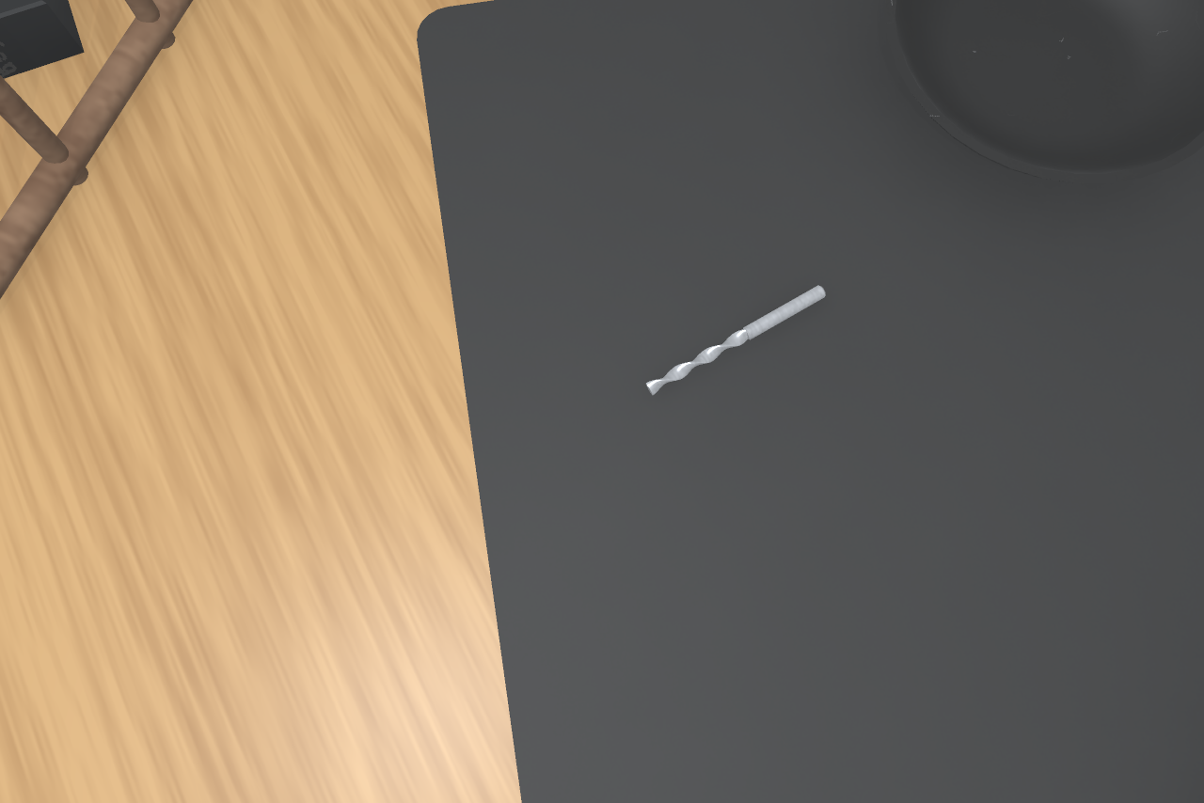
Quick one: depth of the spot at (736, 665) in millimeters? Roughly is fine. Spell it out.
two hundred thirty-six millimetres

What's the z-distance of the spot at (1034, 82) from the camera in millimeters? Roughly is fine. Spell it out.
two hundred eighty-six millimetres

What's the z-distance of the spot at (87, 199) from the camera in millimeters? Roughly is fine. Spell it out.
two hundred seventy-seven millimetres

Give the depth of the spot at (1165, 52) relative to the camera. Answer in millimeters. Roughly is fine. Spell it out.
two hundred eighty-five millimetres

Let me know whether the spot at (397, 543) is farther from the camera than 200 millimetres. Return a boolean.
true

I'd like to know the distance between the spot at (674, 514) and the spot at (1165, 52). Answer in millimeters. Roughly is fine. Spell it out.
two hundred four millimetres

